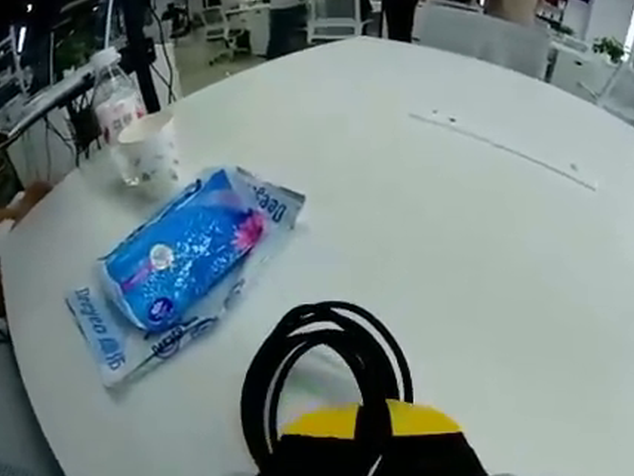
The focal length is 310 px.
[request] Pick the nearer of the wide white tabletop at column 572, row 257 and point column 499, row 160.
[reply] the wide white tabletop at column 572, row 257
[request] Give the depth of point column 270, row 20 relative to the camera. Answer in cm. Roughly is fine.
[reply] 309 centimetres
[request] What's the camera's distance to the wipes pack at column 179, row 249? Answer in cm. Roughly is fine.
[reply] 23 centimetres
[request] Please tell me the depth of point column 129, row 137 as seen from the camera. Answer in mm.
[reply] 296 millimetres
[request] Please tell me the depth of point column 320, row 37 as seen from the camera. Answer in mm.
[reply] 2623 millimetres
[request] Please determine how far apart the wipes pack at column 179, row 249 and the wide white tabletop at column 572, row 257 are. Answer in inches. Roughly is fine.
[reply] 14 inches
